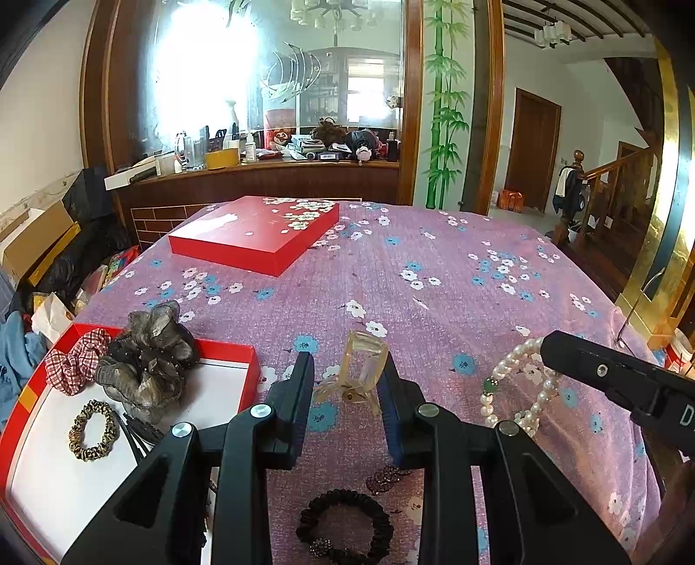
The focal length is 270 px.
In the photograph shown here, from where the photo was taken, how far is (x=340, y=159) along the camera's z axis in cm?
68.4

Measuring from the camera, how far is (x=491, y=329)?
0.269 meters

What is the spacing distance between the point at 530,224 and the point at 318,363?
3915mm

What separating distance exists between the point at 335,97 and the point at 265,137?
0.926 ft

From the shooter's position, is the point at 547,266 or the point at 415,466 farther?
the point at 547,266

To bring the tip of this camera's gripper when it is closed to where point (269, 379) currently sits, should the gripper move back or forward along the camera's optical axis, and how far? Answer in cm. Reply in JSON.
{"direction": "forward", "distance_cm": 8.1}

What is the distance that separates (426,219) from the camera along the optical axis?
0.547 m

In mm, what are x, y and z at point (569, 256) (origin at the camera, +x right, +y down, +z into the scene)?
(2272, -350, 1995)

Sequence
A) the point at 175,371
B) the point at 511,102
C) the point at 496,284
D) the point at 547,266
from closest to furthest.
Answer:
the point at 175,371, the point at 496,284, the point at 547,266, the point at 511,102

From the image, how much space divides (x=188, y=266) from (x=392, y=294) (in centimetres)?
30.8

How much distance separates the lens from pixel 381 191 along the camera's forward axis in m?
0.736

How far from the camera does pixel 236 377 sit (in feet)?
0.671

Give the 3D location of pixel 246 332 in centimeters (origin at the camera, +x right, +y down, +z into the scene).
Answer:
(-10.1, 4.2, 25.8)

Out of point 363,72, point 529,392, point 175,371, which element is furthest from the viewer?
point 363,72

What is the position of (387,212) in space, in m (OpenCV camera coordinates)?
(0.091, -0.170, 0.559)

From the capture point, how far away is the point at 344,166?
68.6cm

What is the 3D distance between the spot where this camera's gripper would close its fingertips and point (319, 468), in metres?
0.089

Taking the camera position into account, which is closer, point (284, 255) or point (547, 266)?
point (284, 255)

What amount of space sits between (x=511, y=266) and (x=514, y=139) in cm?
440.1

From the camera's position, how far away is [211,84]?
28.03 inches

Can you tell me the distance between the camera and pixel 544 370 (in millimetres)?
216

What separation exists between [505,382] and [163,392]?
0.287m

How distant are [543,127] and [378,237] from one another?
484.4 cm

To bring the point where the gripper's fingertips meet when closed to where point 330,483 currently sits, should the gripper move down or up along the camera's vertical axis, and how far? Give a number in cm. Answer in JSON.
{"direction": "down", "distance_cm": 9.2}

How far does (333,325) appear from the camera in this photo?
0.272m

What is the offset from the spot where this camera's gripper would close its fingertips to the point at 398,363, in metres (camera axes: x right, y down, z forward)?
(0.048, 0.030, 0.101)

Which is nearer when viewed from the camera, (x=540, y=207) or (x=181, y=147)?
(x=181, y=147)
